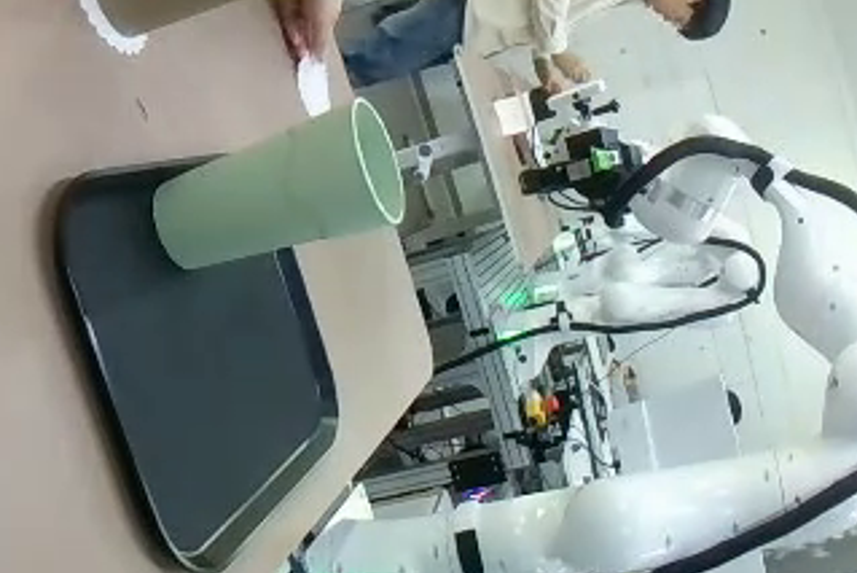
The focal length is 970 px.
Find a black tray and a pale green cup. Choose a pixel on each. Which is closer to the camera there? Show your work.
Black tray: at (208, 359), depth ≈ 68.9 cm
Pale green cup: at (326, 178), depth ≈ 59.7 cm
Compare the depths: 59.7 < 68.9
Answer: pale green cup
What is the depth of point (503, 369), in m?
2.529
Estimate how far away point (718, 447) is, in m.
2.519
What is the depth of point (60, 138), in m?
0.580
